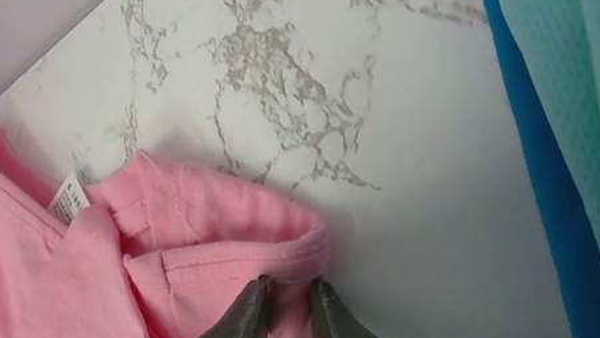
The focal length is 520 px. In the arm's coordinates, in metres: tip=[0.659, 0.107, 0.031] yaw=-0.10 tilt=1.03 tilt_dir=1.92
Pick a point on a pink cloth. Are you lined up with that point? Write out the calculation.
Pink cloth: pixel (93, 300)
Spot straight below the gripper: (291, 293)
Gap right in the image ≈ -0.091 m
Gap up in the image ≈ -0.008 m
Image right, in the arm's axes = (cos(yaw), sin(yaw)) = (cos(-0.10), sin(-0.10)) = (0.995, -0.100)
Image up, in the arm's axes = (-sin(yaw), cos(yaw)) = (0.100, 0.995)
Move = gap right · image right + gap up · image up = -0.091 · (0.995, -0.100) + (-0.008) · (0.100, 0.995) = (-0.091, 0.001) m
New position = tip + move = (0.659, 0.107) + (-0.091, 0.001) = (0.568, 0.108) m
Length of the move = √((-0.091)² + 0.001²) = 0.091 m
Lined up (within 0.02 m)? 0.091 ≥ 0.02, so no
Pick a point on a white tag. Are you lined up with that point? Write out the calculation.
White tag: pixel (69, 200)
Spot straight below the gripper: (291, 293)
Gap right in the image ≈ -0.119 m
Gap up in the image ≈ 0.031 m
Image right, in the arm's axes = (cos(yaw), sin(yaw)) = (cos(-0.10), sin(-0.10)) = (0.995, -0.100)
Image up, in the arm's axes = (-sin(yaw), cos(yaw)) = (0.100, 0.995)
Move = gap right · image right + gap up · image up = -0.119 · (0.995, -0.100) + 0.031 · (0.100, 0.995) = (-0.115, 0.043) m
New position = tip + move = (0.659, 0.107) + (-0.115, 0.043) = (0.544, 0.150) m
Length of the move = √((-0.115)² + 0.043²) = 0.123 m
Lined up (within 0.02 m)? 0.123 ≥ 0.02, so no
